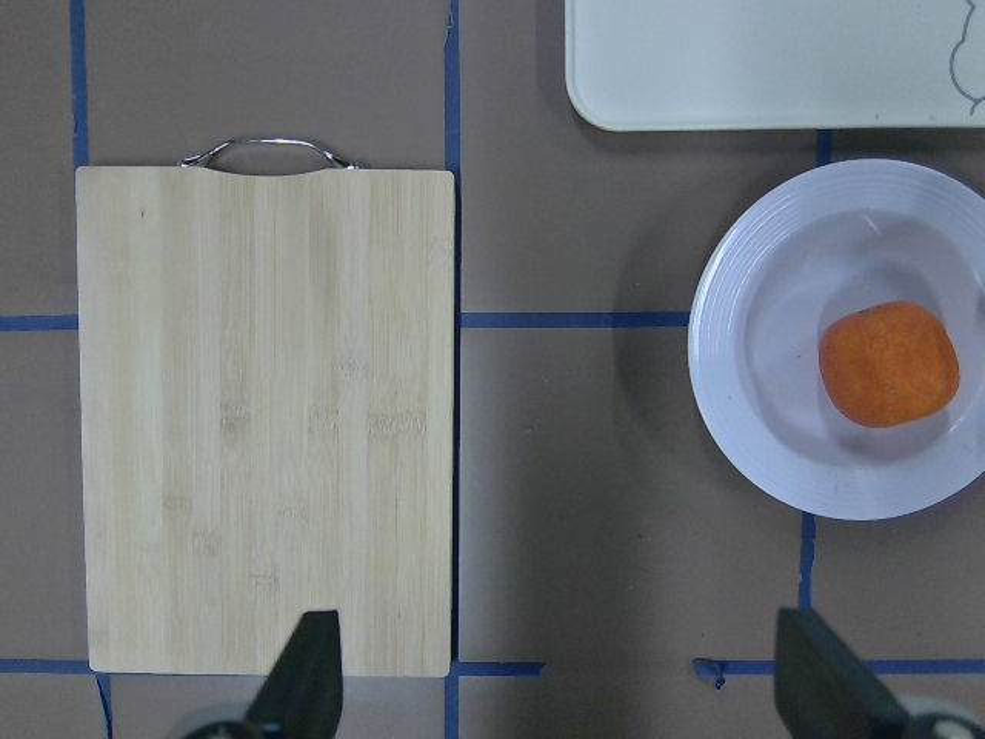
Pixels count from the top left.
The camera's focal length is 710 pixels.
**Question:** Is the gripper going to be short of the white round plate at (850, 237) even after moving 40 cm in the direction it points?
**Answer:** no

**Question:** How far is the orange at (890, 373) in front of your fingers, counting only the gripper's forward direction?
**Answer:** 24.4 cm more.

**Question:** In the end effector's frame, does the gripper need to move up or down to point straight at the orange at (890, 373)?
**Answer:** In the tool frame, pointing straight at the orange at (890, 373) requires the gripper to move up.

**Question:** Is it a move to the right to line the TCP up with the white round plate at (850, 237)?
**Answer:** yes

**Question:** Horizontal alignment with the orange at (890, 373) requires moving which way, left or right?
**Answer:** Easy: right.

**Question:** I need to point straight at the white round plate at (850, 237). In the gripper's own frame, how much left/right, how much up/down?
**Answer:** Move 20.9 cm to the right and 11.1 cm up.

